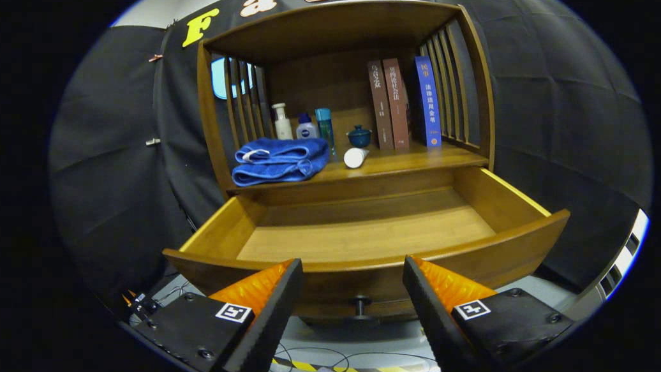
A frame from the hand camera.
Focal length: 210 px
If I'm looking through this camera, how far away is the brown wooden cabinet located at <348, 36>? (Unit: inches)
16.2

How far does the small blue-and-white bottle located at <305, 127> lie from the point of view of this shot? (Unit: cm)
56.2

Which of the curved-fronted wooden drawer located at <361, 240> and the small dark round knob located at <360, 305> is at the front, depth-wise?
small dark round knob

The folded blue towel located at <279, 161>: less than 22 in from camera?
Yes.

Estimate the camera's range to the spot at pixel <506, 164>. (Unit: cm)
67.1

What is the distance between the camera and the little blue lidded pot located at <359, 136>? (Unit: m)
0.545

